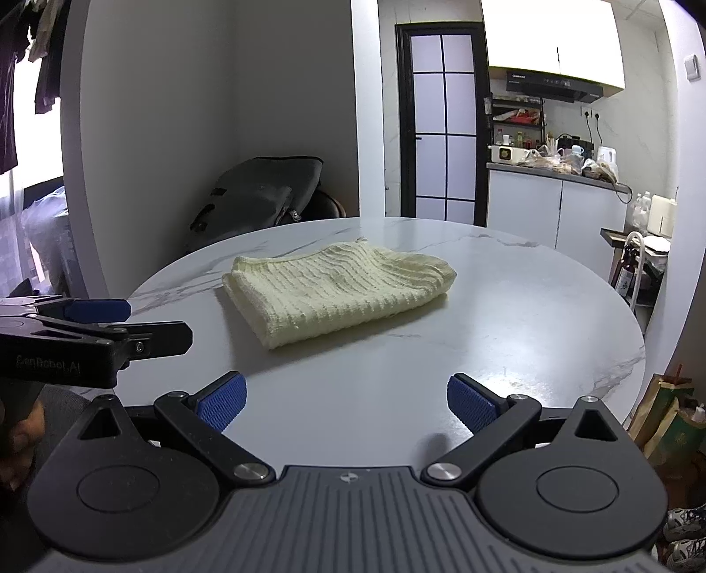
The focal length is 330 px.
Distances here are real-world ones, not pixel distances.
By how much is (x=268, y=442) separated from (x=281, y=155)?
1.058 metres

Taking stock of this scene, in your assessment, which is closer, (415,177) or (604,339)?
(604,339)

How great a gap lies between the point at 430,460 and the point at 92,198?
0.930 m

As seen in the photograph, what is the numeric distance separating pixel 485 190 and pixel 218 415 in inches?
103.30

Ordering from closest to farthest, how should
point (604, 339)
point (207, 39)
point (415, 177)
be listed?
point (604, 339)
point (207, 39)
point (415, 177)

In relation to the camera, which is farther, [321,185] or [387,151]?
[387,151]

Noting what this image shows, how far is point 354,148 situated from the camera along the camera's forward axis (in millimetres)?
925

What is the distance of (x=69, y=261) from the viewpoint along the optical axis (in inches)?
46.58

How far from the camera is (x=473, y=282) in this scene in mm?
323

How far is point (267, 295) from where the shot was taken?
243 mm

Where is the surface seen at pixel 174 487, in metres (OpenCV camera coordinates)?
(-0.030, 0.032, 0.043)

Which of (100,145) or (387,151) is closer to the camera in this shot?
(100,145)

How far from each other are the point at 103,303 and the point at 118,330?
11.3cm

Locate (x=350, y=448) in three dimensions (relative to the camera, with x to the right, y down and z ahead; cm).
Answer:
(0.0, 7.1, 14.5)

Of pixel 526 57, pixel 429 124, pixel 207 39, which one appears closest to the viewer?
pixel 207 39

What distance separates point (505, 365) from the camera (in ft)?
0.641

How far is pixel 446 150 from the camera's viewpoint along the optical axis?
2353mm

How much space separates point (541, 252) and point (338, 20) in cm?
91.9

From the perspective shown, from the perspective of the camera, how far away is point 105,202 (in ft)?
2.198

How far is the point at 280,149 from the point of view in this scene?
1019 mm

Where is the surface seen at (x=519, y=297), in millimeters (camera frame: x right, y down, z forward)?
(163, -1, 285)

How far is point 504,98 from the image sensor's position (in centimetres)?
189.2
